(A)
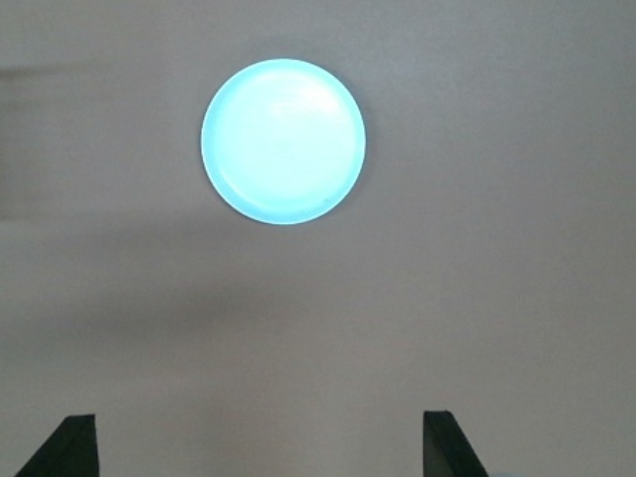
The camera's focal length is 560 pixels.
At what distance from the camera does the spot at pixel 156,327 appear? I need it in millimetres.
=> 668mm
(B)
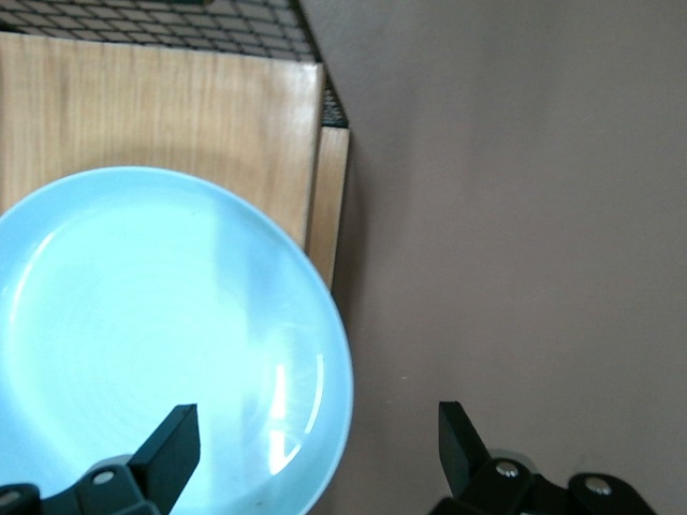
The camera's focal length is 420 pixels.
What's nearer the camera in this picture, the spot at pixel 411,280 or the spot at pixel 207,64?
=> The spot at pixel 207,64
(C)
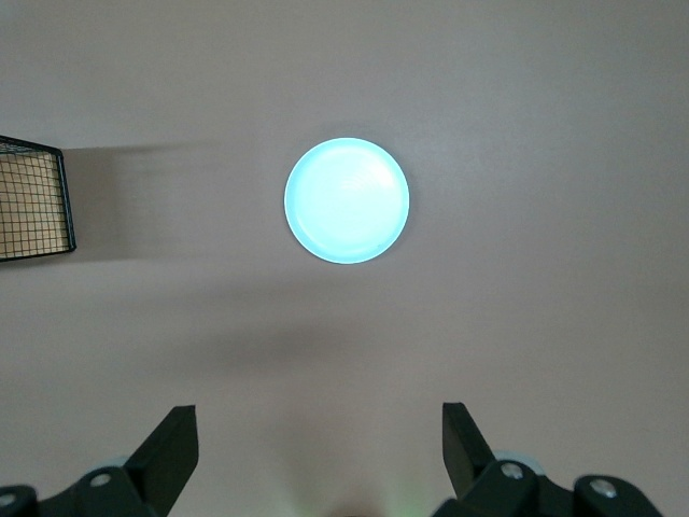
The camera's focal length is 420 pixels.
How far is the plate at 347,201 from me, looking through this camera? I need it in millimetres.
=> 626mm
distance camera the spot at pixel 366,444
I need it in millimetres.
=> 682mm
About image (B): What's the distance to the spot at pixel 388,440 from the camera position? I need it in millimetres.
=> 369mm
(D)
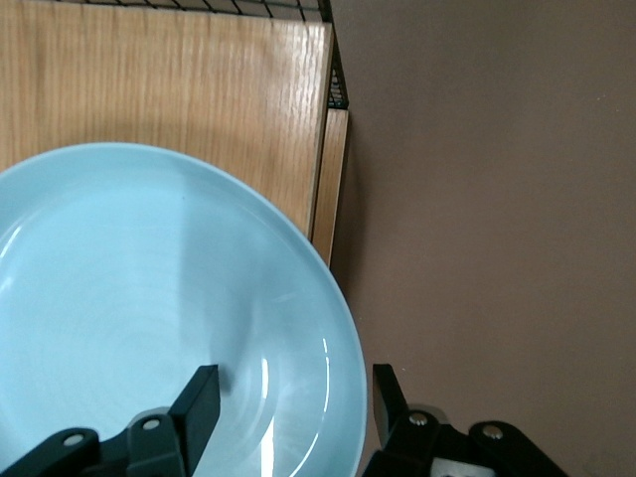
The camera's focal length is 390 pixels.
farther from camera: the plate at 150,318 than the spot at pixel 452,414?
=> No
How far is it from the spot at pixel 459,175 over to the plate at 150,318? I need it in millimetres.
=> 242mm
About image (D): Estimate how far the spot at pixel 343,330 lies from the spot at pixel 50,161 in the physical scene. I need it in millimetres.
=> 114mm
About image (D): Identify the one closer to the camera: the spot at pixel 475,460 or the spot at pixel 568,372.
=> The spot at pixel 475,460
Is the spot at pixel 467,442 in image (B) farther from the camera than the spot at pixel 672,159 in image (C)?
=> No
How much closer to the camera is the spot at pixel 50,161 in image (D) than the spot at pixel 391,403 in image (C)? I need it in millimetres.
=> 544mm
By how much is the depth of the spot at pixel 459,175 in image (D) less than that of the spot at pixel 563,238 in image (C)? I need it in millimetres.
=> 331mm
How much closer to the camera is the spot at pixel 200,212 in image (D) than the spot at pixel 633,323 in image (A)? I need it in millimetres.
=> 560mm
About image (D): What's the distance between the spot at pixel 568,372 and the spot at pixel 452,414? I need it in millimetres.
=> 99mm
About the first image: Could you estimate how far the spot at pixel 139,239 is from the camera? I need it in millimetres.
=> 646mm
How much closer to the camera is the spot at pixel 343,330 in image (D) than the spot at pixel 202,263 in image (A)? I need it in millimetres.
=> 519mm
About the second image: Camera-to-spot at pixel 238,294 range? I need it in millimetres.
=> 177mm
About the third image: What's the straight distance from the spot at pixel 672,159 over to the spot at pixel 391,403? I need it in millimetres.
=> 560mm
